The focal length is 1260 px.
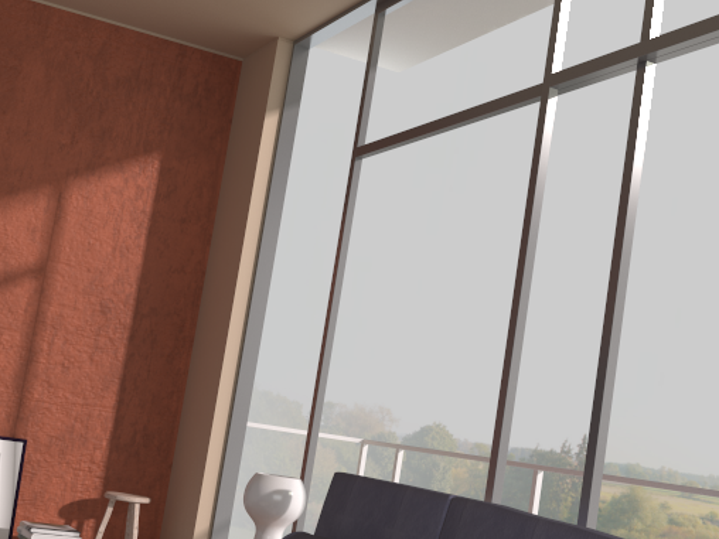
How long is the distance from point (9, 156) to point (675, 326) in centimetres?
1761

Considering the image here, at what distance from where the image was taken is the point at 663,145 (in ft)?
76.2

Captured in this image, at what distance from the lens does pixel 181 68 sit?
723 centimetres

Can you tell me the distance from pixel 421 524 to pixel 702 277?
65.4 feet

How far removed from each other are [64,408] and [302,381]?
57.1 ft

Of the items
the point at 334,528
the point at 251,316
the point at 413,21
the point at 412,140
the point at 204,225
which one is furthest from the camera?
the point at 204,225

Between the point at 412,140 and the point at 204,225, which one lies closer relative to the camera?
the point at 412,140

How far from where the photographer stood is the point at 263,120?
6.81 meters

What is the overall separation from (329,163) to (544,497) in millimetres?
7694

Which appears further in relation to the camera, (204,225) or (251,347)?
(204,225)

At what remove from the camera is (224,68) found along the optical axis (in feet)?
24.1

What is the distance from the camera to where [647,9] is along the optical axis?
3.95 meters

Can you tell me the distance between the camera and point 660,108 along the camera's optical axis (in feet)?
76.6

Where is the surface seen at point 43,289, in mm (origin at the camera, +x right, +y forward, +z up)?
(-1688, 6837, -107)

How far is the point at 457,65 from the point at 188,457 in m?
18.6

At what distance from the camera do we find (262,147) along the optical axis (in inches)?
267

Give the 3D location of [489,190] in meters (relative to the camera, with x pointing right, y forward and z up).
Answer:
(2.48, 23.90, 1.51)

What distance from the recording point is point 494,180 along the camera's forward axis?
78.4 feet

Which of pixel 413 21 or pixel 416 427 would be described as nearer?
pixel 413 21

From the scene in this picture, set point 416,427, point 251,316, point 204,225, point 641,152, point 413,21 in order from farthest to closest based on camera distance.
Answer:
1. point 416,427
2. point 204,225
3. point 251,316
4. point 413,21
5. point 641,152

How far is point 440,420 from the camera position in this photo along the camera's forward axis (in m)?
23.4

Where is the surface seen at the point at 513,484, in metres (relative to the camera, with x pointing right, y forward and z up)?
(2.82, 22.85, -3.95)

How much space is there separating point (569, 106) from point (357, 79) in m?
4.26
